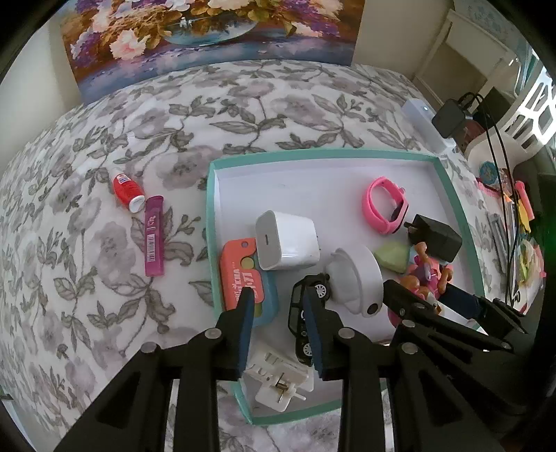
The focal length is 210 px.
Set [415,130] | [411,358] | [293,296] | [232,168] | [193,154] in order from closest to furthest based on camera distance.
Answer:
[411,358], [293,296], [232,168], [193,154], [415,130]

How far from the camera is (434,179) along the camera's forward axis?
0.23m

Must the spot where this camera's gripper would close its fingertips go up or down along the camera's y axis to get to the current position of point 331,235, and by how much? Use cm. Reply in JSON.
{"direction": "up", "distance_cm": 3.8}

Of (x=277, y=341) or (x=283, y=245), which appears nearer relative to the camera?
(x=283, y=245)

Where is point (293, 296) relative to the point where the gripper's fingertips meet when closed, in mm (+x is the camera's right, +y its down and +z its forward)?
(13, 9, 28)

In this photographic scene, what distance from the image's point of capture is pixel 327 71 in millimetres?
303

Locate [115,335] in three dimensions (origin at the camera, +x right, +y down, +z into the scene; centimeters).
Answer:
(-16.3, 9.7, 15.3)

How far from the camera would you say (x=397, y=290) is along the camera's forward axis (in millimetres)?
127

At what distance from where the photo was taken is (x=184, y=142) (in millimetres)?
223

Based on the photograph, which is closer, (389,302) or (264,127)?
(389,302)

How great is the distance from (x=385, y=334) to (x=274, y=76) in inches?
15.46

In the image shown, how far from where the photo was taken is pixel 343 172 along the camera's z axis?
222mm

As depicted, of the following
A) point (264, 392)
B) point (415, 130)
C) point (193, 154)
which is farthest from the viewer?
point (415, 130)

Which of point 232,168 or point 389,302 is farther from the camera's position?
point 232,168

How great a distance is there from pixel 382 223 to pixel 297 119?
171mm

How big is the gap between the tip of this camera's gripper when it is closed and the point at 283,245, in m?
0.03

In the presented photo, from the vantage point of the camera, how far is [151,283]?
0.17m

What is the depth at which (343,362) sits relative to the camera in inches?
2.60

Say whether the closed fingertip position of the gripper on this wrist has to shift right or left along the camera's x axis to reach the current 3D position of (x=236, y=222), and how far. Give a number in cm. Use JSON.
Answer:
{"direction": "left", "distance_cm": 3.8}

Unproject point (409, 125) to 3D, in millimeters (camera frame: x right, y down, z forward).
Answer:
(227, -194, 276)

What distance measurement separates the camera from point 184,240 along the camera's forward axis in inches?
7.44

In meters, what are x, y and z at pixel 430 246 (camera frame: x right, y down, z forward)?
(0.153, 0.007, 0.174)

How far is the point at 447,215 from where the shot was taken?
0.724 ft

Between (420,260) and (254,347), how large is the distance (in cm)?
16.4

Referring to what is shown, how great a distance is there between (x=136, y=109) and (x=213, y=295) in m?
0.33

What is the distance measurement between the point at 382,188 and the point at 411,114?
0.21 metres

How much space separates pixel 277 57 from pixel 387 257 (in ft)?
1.31
